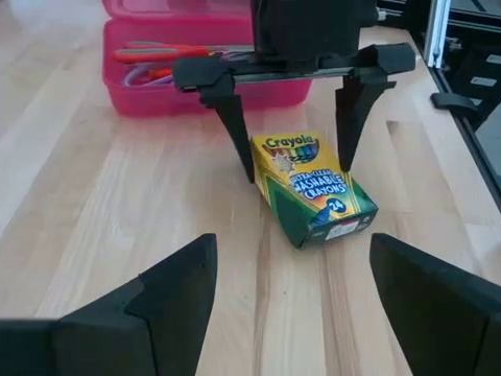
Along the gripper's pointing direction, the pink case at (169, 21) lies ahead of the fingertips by 13.6 in.
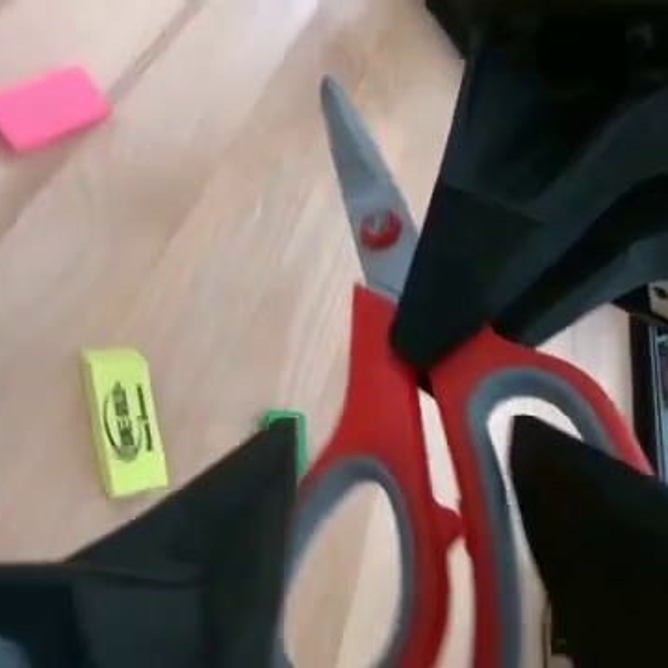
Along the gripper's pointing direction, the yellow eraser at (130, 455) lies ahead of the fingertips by 2.8 in.
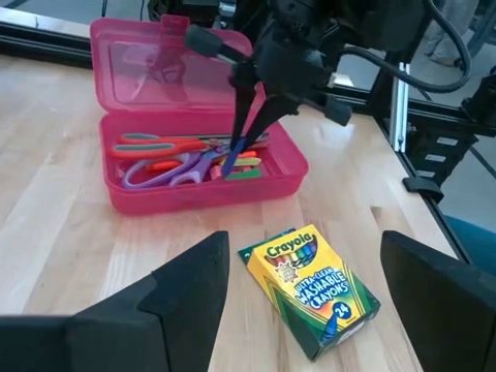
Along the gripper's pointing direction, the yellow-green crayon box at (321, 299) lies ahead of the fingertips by 5.2 in.
